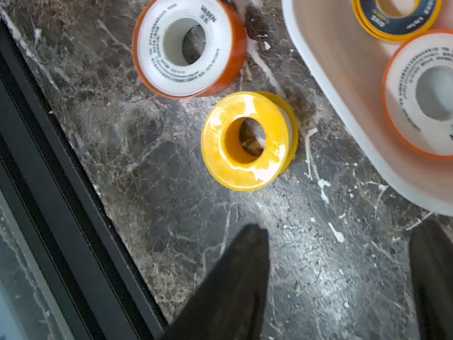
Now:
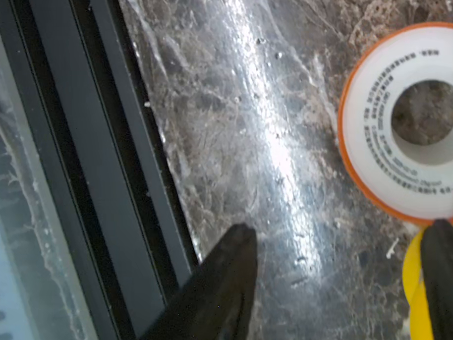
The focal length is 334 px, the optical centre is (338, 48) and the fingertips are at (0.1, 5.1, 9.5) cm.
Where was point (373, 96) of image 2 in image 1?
[151, 41]
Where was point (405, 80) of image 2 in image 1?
[165, 25]
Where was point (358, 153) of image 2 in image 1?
[152, 75]
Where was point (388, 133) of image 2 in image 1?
[165, 57]
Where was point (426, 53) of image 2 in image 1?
[171, 7]
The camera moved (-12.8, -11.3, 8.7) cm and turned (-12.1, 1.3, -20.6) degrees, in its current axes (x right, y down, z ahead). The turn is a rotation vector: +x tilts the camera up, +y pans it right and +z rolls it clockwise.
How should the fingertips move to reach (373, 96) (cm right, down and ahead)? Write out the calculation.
Same point in image 1: (151, 41)
Lens distortion: small
Without the rotation = (151, 41) rotated by (12.1, -1.3, 20.6) degrees = (160, -102)
Shift in x = 160 - 373 = -213 px
Pixels from centre = 160 - 338 = -178 px
Depth = (focal length · move right - pixels from centre · move ahead) / shift = (334 · (-12.8) - (-178) · 8.7) / (-213) = (-4275.2 - (-1548.6)) / (-213) = -2726.6 / (-213) = 12.8 cm
Right of the camera = (x - centre x) · depth / focal length = (373 - 338) · 12.8 / 334 = 1.3 cm
Down from the camera = (y - centre y) · depth / focal length = (96 - 48) · 12.8 / 334 = 1.8 cm
From the fingertips = (right, down, depth) - fingertips = (1.3, 1.8, 12.8) - (0.1, 5.1, 9.5) = (1.2, -3.3, 3.3) cm
If I closed now, would that point be between the fingertips? no
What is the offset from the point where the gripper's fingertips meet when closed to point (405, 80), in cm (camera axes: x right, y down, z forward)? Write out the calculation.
Same point in image 1: (165, 25)
Lens distortion: small
Without the rotation = (165, 25) rotated by (12.1, -1.3, 20.6) degrees = (179, -114)
Shift in x = 179 - 405 = -226 px
Pixels from centre = 179 - 338 = -159 px
Depth = (focal length · move right - pixels from centre · move ahead) / shift = (334 · (-12.8) - (-159) · 8.7) / (-226) = (-4275.2 - (-1383.3)) / (-226) = -2891.9 / (-226) = 12.8 cm
Right of the camera = (x - centre x) · depth / focal length = (405 - 338) · 12.8 / 334 = 2.6 cm
Down from the camera = (y - centre y) · depth / focal length = (80 - 48) · 12.8 / 334 = 1.2 cm
From the fingertips = (right, down, depth) - fingertips = (2.6, 1.2, 12.8) - (0.1, 5.1, 9.5) = (2.5, -3.9, 3.3) cm
If I closed now, would that point be between the fingertips? no
